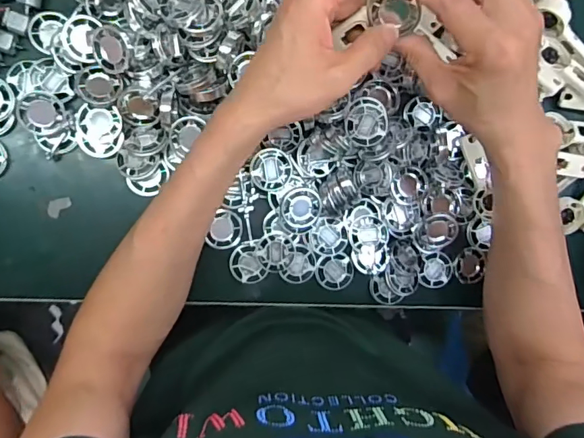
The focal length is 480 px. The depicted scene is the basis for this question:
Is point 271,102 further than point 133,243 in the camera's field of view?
No

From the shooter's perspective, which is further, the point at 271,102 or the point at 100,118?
the point at 100,118

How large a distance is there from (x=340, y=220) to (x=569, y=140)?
261 millimetres

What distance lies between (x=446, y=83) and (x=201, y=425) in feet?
1.003

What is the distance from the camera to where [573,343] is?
40.7 centimetres

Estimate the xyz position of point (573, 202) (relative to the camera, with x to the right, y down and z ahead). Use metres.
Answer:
(0.304, -0.018, 0.514)

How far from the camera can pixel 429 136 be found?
491 millimetres

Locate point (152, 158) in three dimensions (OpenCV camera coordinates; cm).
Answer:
(-13.1, -5.7, 44.7)

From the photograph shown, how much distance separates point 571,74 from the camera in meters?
0.490

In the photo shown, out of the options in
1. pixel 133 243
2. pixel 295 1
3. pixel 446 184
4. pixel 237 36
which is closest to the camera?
pixel 295 1

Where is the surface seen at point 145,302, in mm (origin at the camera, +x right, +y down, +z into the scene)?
(-122, 69, 396)

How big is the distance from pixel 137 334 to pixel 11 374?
0.301m

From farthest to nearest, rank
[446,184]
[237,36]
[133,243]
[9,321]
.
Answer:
[9,321], [446,184], [237,36], [133,243]

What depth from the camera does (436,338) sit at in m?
0.987

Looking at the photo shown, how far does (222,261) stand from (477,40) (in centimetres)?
30.5

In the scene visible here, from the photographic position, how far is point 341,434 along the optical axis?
32.1 cm

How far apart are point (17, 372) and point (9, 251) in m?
0.231

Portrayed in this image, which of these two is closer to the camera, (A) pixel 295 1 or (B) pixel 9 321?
(A) pixel 295 1

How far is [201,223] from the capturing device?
1.290 ft

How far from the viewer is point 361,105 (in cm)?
44.9

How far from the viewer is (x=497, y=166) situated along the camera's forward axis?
38.6 cm

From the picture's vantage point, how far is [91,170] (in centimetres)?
46.1

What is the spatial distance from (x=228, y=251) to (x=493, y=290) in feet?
0.861
